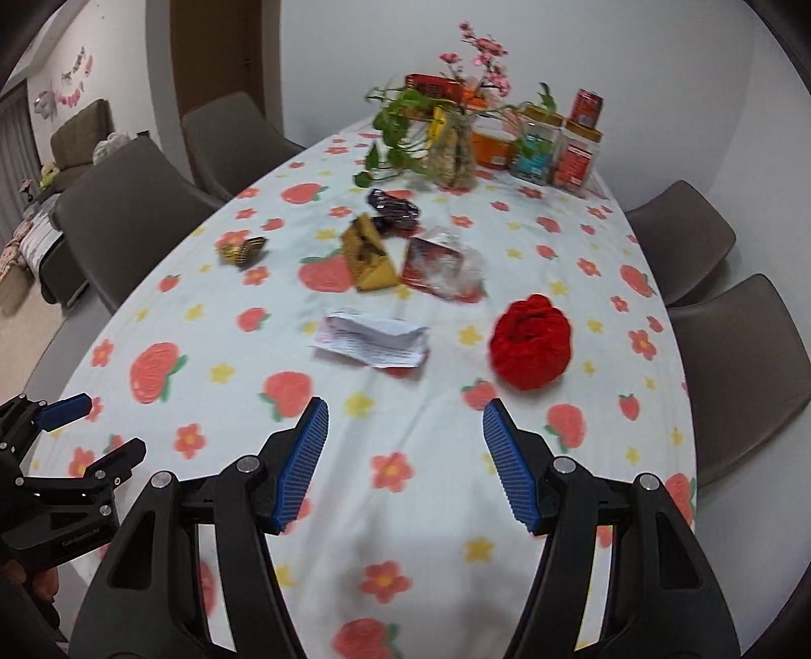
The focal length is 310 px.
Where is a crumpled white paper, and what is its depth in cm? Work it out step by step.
Pixel: (372, 336)
Edge pixels: (318, 328), (427, 353)
Size in pixels = sqrt((427 - 318)^2 + (353 - 328)^2) = 112 px
Real size: about 10.6 cm
Depth = focal length * real size / size in pixels = 310 * 10.6 / 112 = 29.3 cm
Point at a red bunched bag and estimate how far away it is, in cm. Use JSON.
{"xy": [530, 342], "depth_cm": 25.2}
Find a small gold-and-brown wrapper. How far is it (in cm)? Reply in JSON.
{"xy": [242, 250], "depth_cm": 34.6}
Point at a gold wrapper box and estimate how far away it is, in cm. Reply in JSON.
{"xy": [369, 261], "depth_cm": 33.2}
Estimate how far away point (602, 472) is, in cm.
23.2
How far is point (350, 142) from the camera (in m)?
0.675
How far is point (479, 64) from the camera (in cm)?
40.5
